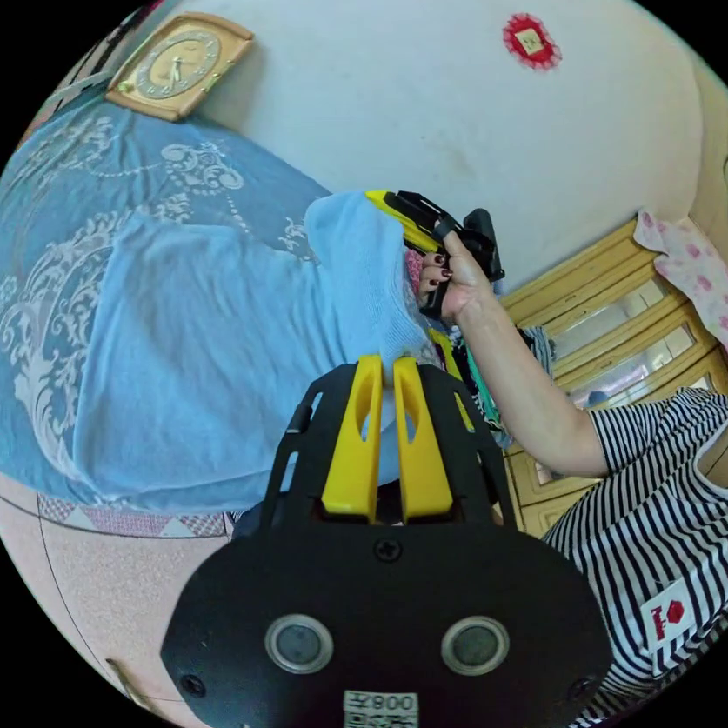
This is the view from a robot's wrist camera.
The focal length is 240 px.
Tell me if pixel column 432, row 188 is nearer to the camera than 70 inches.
Yes.
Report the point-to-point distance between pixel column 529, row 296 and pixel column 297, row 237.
87.1 inches.
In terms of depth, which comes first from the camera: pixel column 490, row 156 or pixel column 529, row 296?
Pixel column 490, row 156.
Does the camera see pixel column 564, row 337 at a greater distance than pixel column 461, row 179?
Yes.
